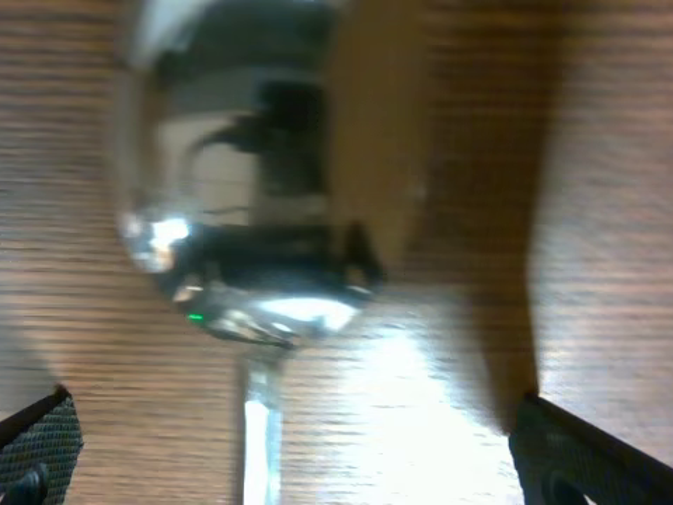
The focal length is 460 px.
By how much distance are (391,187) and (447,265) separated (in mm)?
20

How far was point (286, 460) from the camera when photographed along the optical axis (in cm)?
10.2

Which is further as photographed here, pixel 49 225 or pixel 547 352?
pixel 547 352

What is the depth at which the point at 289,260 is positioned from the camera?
0.207 ft

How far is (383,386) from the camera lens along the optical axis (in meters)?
0.094

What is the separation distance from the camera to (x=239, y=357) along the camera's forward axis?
0.287ft

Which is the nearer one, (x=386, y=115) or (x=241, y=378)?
(x=386, y=115)

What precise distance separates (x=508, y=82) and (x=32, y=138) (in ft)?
0.235

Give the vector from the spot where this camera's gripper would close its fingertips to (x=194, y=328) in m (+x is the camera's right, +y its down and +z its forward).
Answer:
(-0.017, -0.020, -0.011)

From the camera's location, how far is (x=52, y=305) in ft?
0.257

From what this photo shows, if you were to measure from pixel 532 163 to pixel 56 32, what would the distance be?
0.073 metres

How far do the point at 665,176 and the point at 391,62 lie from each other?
0.049 m

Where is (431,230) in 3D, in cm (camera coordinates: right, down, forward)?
(1.6, -0.4, 7.8)

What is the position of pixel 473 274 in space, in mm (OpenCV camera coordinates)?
(24, 4, 83)

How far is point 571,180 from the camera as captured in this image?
0.252ft

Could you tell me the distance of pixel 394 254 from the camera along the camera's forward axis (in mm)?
78

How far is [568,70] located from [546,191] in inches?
0.72

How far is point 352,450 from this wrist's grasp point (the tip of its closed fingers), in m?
0.018

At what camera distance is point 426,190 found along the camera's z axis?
75 mm

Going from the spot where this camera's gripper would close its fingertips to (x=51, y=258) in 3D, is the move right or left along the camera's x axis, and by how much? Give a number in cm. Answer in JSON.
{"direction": "left", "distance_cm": 3.9}

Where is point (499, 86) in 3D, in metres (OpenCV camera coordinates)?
(0.024, -0.024, 0.069)

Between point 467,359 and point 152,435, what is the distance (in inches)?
2.69

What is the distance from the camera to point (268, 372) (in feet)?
0.295

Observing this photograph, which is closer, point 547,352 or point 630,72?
point 630,72
